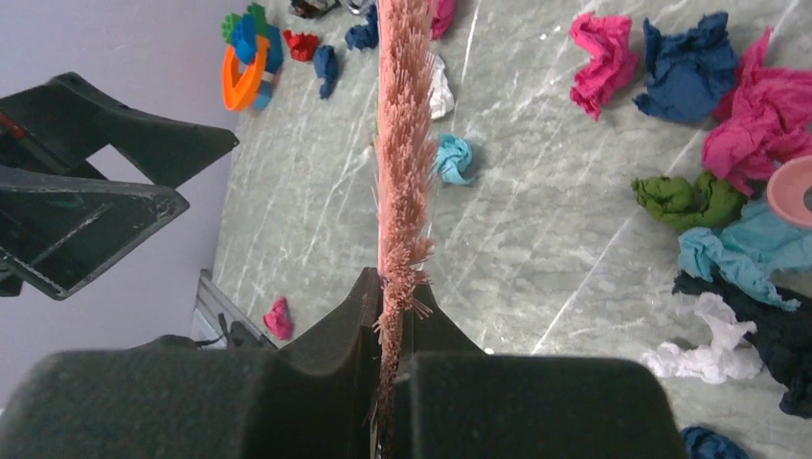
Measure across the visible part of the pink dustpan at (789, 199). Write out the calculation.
Real size: about 2.2 cm
Endpoints: (789, 162), (789, 222)
Size in pixels = 222 - 162 = 60 px
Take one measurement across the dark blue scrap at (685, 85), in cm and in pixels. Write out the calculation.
Real size: about 4.5 cm
Endpoints: (682, 121), (691, 29)
Size in pixels = sqrt((691 - 682)^2 + (121 - 29)^2) = 92 px
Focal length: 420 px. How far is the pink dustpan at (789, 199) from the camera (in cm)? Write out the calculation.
Distance = focal length * real size / size in pixels = 420 * 2.2 / 60 = 15.4 cm
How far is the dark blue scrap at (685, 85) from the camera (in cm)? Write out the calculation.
Distance = focal length * real size / size in pixels = 420 * 4.5 / 92 = 20.5 cm
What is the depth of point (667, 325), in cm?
22.0
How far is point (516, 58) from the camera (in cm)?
30.6
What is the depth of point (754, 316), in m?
0.176
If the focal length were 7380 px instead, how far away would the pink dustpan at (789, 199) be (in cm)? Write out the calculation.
Distance = focal length * real size / size in pixels = 7380 * 2.2 / 60 = 270.6 cm
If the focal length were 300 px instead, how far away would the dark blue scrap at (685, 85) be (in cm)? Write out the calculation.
Distance = focal length * real size / size in pixels = 300 * 4.5 / 92 = 14.7 cm
